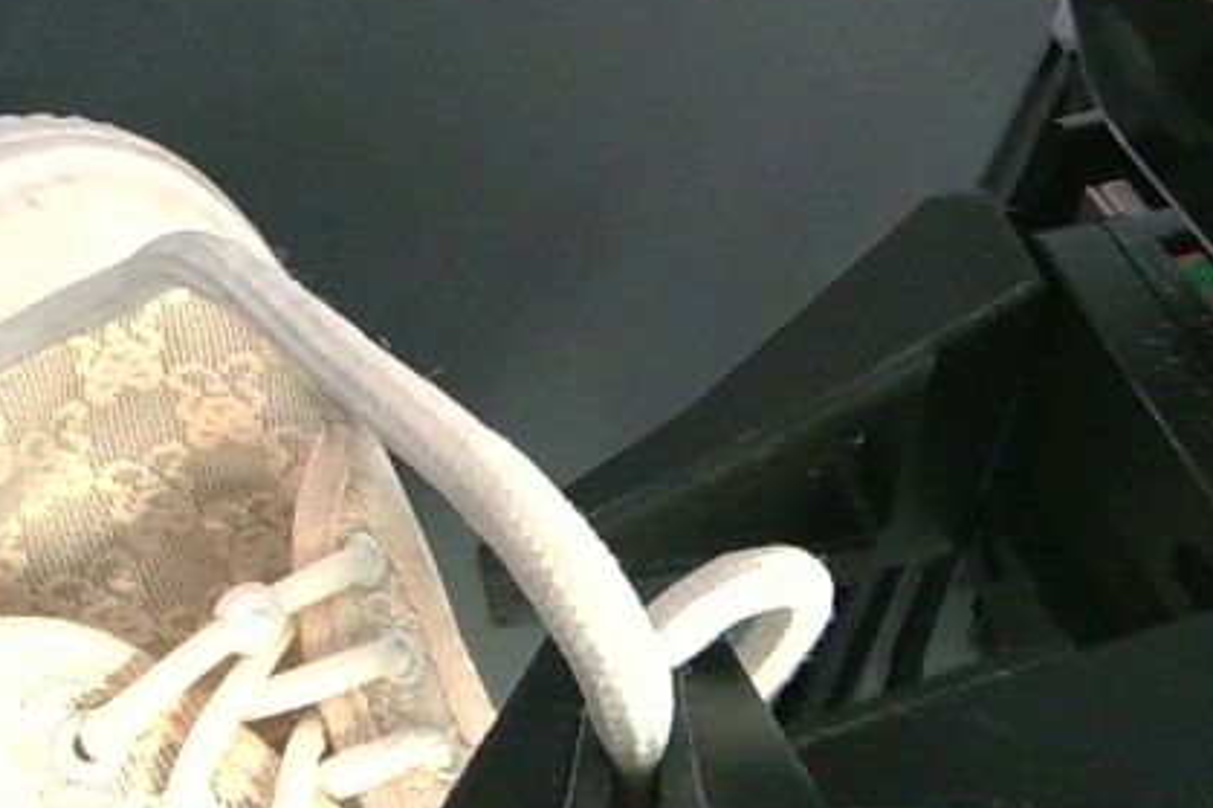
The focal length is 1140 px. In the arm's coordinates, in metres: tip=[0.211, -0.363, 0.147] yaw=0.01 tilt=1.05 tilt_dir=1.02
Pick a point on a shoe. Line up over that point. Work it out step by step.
Shoe: at (85, 673)
Spot straight below the gripper: (223, 702)
Gap right in the image ≈ -0.017 m
Gap up in the image ≈ 0.003 m
Image right, in the arm's axes = (cos(yaw), sin(yaw)) = (cos(0.01), sin(0.01)) = (1.000, 0.010)
Image up, in the arm's axes = (-sin(yaw), cos(yaw)) = (-0.010, 1.000)
Move = gap right * image right + gap up * image up = -0.017 * (1.000, 0.010) + 0.003 * (-0.010, 1.000) = (-0.017, 0.003) m
Target = tip + move = (0.211, -0.363) + (-0.017, 0.003) = (0.194, -0.360) m
Length of the move = sqrt((-0.017)^2 + 0.003^2) = 0.017 m
Lined up before moving (within 0.02 m)? 0.017 < 0.02, so yes
